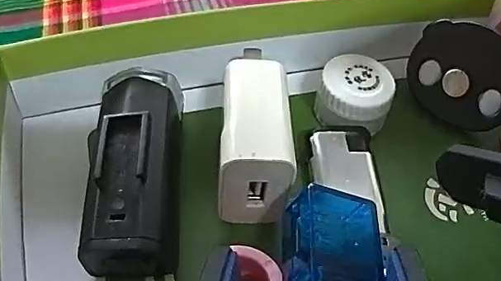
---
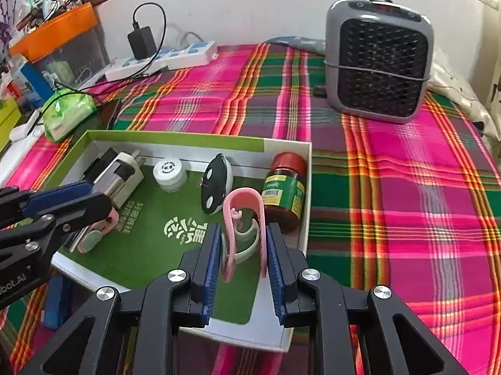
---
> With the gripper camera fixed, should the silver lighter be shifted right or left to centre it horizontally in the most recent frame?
Right.
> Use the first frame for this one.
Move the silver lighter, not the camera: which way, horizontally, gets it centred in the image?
Left.
